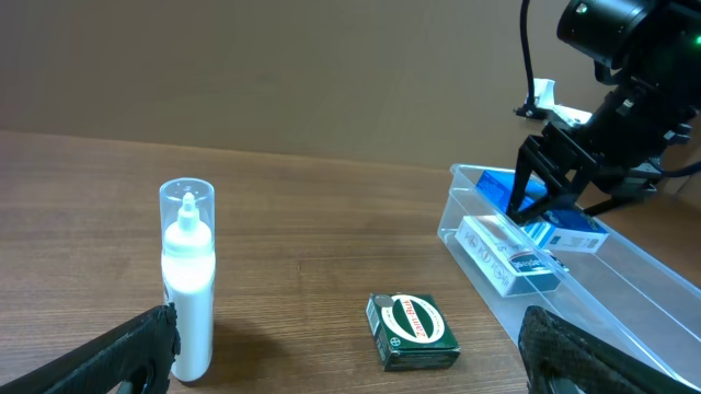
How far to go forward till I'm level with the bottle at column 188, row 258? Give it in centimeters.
9.3 cm.

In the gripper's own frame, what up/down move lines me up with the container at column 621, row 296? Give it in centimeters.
Down 17.8 cm.

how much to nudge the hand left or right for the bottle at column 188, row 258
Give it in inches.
Left 3.6 in.

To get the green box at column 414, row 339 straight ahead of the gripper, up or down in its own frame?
Down.

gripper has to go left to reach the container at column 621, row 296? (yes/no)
No.

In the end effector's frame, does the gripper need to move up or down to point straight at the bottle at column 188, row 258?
Down.

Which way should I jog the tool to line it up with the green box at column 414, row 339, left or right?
Right.

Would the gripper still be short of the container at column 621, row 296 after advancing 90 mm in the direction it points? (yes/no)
Yes.

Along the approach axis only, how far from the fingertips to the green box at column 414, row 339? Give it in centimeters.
13.6 cm.

